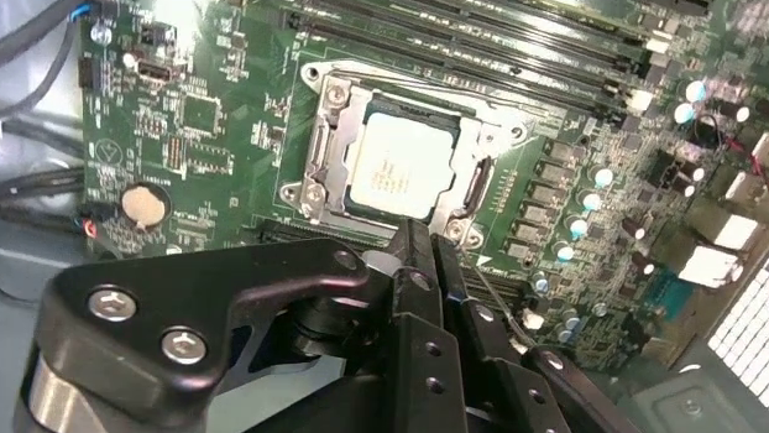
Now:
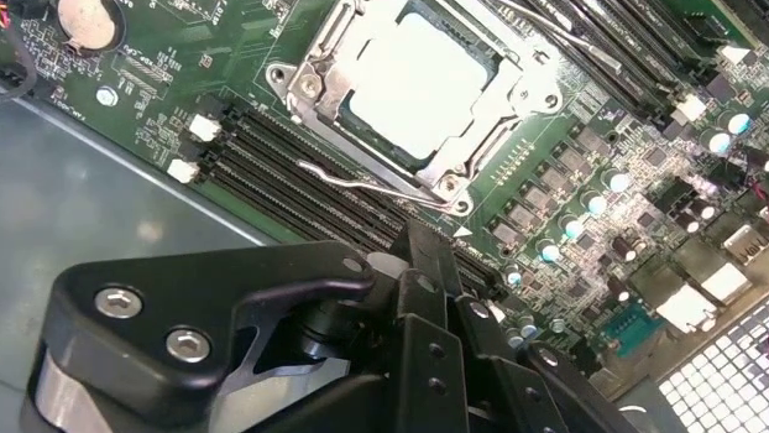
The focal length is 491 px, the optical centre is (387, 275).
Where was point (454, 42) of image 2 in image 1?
[415, 122]
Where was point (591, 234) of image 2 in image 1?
[599, 224]
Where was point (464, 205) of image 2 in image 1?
[475, 239]
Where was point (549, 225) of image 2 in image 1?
[557, 230]
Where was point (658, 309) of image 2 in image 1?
[681, 274]
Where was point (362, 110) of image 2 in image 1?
[362, 197]
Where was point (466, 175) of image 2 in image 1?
[466, 215]
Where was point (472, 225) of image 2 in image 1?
[489, 252]
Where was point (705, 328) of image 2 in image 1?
[734, 278]
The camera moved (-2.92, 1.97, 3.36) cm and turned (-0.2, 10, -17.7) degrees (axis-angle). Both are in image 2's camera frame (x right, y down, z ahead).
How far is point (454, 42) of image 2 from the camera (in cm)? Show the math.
In image 1: (415, 122)
Lens distortion: small
Corrected for the turn = (415, 122) rotated by (0.2, -10, 17.7) degrees = (376, 123)
Disparity in y = 123 - 42 = 81 px
Pixels from centre = 123 - 275 = -152 px
Depth = (focal length * move down - pixels from centre * move ahead) / disparity = (491 * 1.97 - (-152) * 3.36) / 81 = (967.27 - (-510.72)) / 81 = 1477.99 / 81 = 18.2 cm
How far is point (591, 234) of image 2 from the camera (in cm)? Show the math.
In image 1: (599, 224)
Lens distortion: small
Corrected for the turn = (599, 224) rotated by (0.2, -10, 17.7) degrees = (510, 276)
Disparity in x = 510 - 591 = -81 px
Pixels from centre = 510 - 387 = 123 px
Depth = (focal length * move right - pixels from centre * move ahead) / disparity = (491 * (-2.92) - 123 * 3.36) / (-81) = (-1433.72 - 413.28) / (-81) = -1847 / (-81) = 22.8 cm
